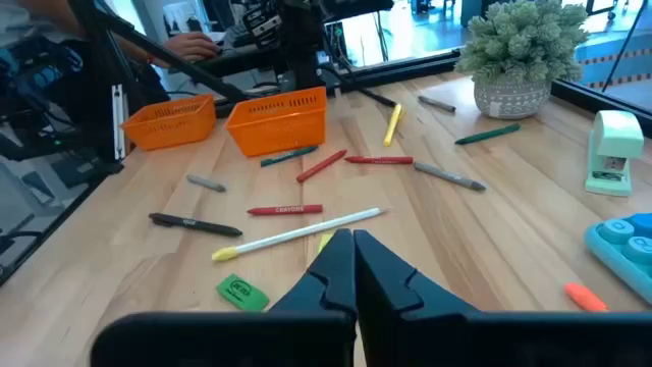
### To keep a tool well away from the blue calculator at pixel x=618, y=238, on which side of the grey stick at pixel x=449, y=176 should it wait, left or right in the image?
Left

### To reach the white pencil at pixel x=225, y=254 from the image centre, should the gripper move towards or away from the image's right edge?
Away from

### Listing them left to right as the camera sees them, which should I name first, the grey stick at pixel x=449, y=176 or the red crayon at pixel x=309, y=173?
The red crayon

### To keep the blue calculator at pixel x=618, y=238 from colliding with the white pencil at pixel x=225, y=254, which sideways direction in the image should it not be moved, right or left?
Left

